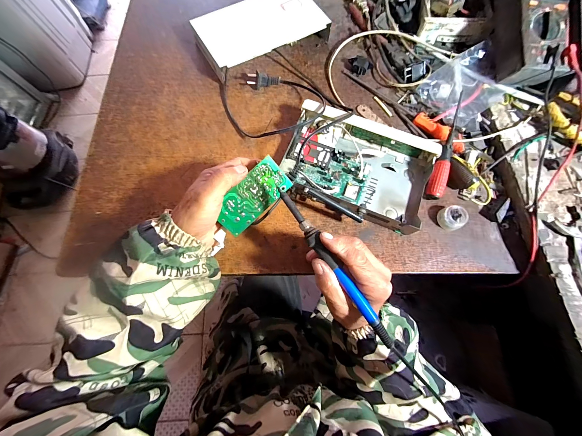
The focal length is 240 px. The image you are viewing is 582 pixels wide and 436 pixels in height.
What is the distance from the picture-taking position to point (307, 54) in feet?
1.53

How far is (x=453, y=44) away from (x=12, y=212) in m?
1.83

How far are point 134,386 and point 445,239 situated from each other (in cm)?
46.0

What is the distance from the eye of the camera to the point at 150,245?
258 millimetres

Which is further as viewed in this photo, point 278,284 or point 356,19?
point 278,284

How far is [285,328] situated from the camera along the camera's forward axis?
0.49 meters

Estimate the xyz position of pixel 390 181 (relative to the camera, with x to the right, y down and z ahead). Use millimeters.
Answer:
(157, -57, 386)

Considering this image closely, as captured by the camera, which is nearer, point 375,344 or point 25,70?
point 375,344

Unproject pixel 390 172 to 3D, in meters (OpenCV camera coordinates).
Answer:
(0.159, -0.073, 0.392)

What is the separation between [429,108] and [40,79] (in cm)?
194.9

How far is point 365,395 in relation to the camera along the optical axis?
13.05 inches

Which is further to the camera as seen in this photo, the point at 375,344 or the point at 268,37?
the point at 268,37

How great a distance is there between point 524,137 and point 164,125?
585 mm

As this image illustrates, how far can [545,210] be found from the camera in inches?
13.83

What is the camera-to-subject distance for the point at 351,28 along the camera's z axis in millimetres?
488

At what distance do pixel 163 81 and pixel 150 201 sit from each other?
22.9 centimetres

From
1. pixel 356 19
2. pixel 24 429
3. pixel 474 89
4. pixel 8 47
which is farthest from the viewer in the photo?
pixel 8 47

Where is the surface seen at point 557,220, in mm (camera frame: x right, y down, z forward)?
(366, 4, 337)

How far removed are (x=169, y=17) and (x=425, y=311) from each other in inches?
53.69

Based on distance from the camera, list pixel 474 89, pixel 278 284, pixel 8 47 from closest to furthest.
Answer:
1. pixel 474 89
2. pixel 278 284
3. pixel 8 47

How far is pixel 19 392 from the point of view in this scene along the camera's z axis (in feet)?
0.80

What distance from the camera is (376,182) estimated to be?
38.6cm

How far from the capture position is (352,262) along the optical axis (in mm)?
257
